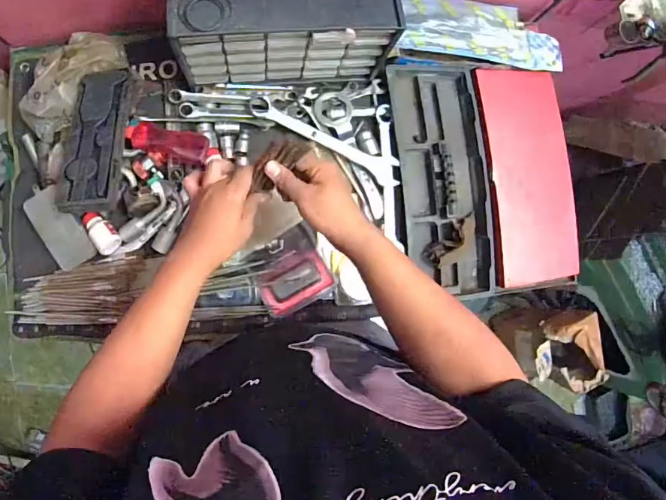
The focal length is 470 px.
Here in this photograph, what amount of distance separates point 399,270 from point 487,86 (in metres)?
0.442

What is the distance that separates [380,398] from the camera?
368 millimetres

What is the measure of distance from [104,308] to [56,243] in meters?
0.127

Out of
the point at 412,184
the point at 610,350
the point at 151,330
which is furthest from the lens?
the point at 610,350

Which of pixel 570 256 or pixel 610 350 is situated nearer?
pixel 570 256

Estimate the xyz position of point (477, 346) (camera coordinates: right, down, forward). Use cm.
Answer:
(14.7, 9.6, 44.2)

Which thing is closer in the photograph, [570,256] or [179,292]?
[179,292]

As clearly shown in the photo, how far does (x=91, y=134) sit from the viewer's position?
0.590 meters

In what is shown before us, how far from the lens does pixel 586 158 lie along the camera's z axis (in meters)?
1.425

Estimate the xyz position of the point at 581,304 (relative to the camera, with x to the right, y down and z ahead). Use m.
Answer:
(0.927, 0.214, 1.528)

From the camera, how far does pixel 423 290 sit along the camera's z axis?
1.545ft

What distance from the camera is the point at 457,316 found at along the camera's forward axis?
45.5 cm

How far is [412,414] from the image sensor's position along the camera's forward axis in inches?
13.81

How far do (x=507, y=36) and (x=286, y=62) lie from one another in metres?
0.397

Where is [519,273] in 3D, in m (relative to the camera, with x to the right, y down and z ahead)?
(0.328, 0.046, 0.765)

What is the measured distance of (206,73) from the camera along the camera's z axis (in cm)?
63.5

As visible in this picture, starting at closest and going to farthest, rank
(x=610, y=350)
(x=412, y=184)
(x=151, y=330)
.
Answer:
1. (x=151, y=330)
2. (x=412, y=184)
3. (x=610, y=350)

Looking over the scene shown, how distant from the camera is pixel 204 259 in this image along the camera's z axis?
1.630 feet

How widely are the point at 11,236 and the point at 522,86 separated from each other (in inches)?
36.05

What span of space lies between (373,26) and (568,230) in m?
0.508

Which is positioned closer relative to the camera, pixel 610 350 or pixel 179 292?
pixel 179 292

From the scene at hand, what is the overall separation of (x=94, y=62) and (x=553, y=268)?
856 millimetres

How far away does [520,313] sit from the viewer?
1.436 meters
